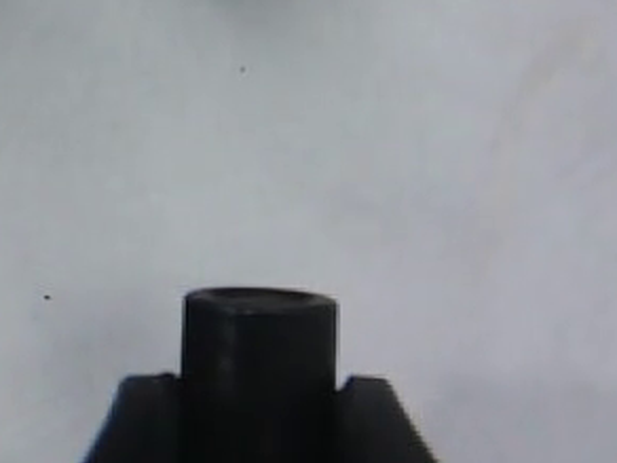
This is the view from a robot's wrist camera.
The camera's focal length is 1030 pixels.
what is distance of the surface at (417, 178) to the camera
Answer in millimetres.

332 mm

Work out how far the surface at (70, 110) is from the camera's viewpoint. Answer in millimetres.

311 mm

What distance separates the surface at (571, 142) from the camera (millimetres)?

343 mm

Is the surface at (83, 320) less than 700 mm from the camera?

yes

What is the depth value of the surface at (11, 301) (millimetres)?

304 mm

